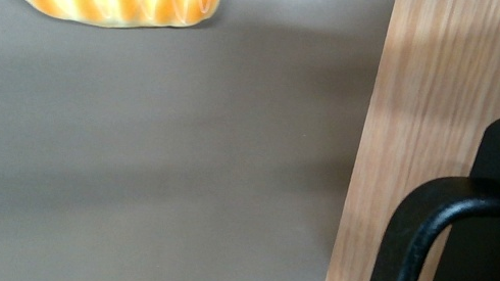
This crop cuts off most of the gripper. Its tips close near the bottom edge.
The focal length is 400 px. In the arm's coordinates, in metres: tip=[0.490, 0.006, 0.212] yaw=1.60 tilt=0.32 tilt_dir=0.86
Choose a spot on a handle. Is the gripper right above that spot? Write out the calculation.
Handle: at (414, 260)
Where the gripper would land: (212, 127)
Error right in the image ~ 0.039 m
Error up in the image ~ 0.038 m, ignoring height (the point only appears below the landing spot because of the viewpoint)
Image right, in the arm's axes = (cos(yaw), sin(yaw)) = (cos(1.60), sin(1.60)) = (-0.029, 1.000)
Image up, in the arm's axes = (-sin(yaw), cos(yaw)) = (-1.000, -0.029)
Move = error right * image right + error up * image up = 0.039 * (-0.029, 1.000) + 0.038 * (-1.000, -0.029) = (-0.039, 0.038) m
Target = tip + move = (0.490, 0.006) + (-0.039, 0.038) = (0.451, 0.044) m
Length of the move = sqrt((-0.039)**2 + 0.038**2) = 0.054 m
Lined up (within 0.02 m)? 0.054 >= 0.02, so no
